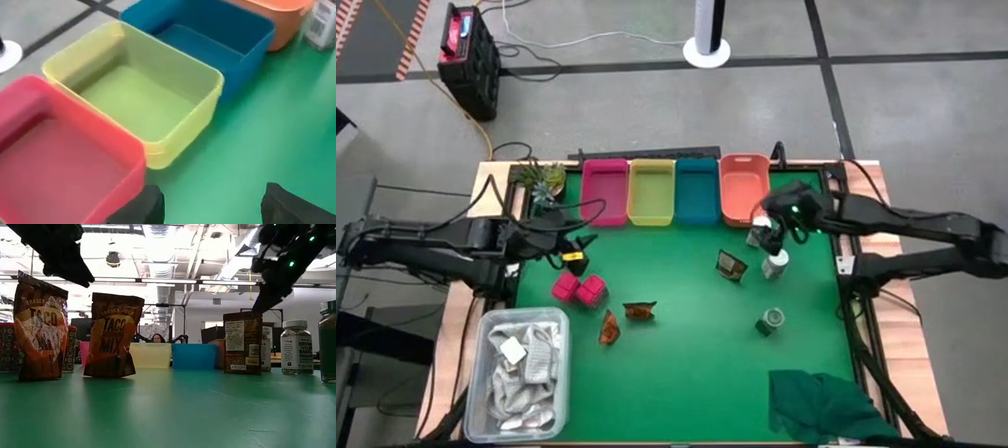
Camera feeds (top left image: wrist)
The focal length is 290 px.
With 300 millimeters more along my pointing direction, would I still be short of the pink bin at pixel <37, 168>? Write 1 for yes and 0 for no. 0
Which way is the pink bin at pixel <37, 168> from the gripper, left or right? Left
